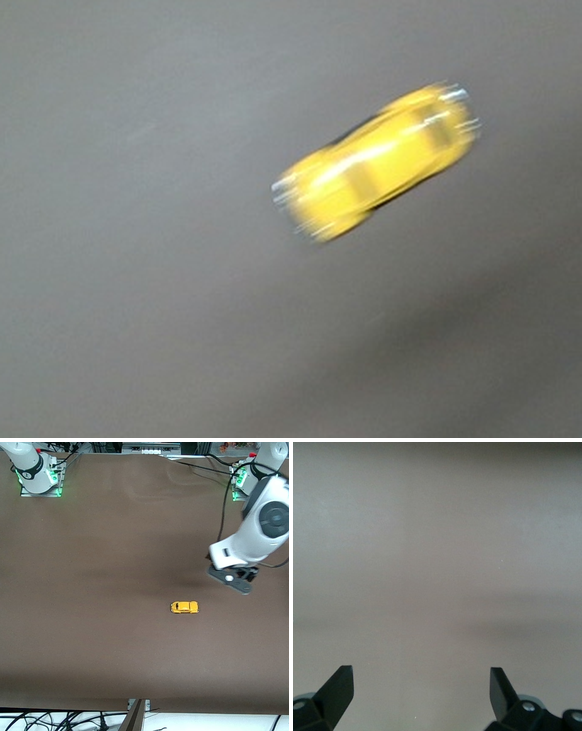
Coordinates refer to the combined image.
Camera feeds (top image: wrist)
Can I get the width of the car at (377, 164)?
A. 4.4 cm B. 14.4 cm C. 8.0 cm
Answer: A
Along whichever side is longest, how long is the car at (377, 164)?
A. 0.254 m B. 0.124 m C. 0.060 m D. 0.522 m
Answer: B
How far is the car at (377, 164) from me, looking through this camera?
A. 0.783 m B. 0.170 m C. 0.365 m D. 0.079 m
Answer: C
